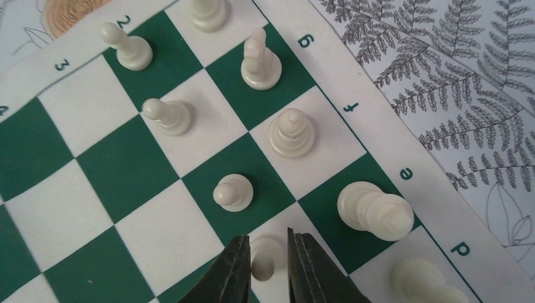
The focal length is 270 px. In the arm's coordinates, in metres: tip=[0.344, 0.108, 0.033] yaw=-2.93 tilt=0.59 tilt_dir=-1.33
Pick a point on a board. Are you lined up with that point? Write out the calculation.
Board: pixel (117, 230)
Where the gripper would land: (275, 241)
Gap right in the picture: about -0.072 m
Gap up in the picture: about 0.004 m
Picture right, in the arm's axes = (cos(yaw), sin(yaw)) = (cos(-2.93), sin(-2.93)) = (-0.978, -0.210)
Picture up, in the arm's axes = (-sin(yaw), cos(yaw)) = (0.210, -0.978)
Move = gap right * picture right + gap up * picture up = -0.072 * (-0.978, -0.210) + 0.004 * (0.210, -0.978) = (0.071, 0.011) m
Target = tip + move = (0.344, 0.108) + (0.071, 0.011) = (0.415, 0.119) m
Length of the move = sqrt(0.071^2 + 0.011^2) = 0.072 m
Lined up (within 0.02 m)? 0.072 >= 0.02, so no
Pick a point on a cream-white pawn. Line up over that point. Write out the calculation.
Cream-white pawn: pixel (134, 50)
Where the gripper would land: (275, 241)
Gap right in the picture: about -0.062 m
Gap up in the picture: about 0.084 m
Picture right, in the arm's axes = (cos(yaw), sin(yaw)) = (cos(-2.93), sin(-2.93)) = (-0.978, -0.210)
Picture up, in the arm's axes = (-sin(yaw), cos(yaw)) = (0.210, -0.978)
Move = gap right * picture right + gap up * picture up = -0.062 * (-0.978, -0.210) + 0.084 * (0.210, -0.978) = (0.078, -0.069) m
Target = tip + move = (0.344, 0.108) + (0.078, -0.069) = (0.422, 0.039) m
Length of the move = sqrt(0.078^2 + (-0.069)^2) = 0.104 m
Lined up before moving (within 0.02 m)? 0.104 >= 0.02, so no
